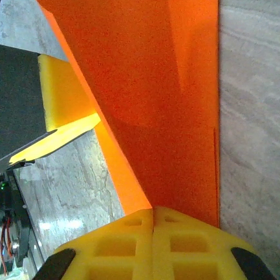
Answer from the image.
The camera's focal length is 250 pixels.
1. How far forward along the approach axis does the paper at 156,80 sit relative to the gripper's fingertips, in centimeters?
~2.2 centimeters
